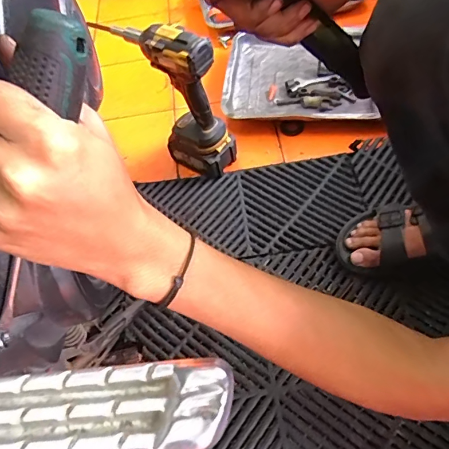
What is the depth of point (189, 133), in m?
0.684
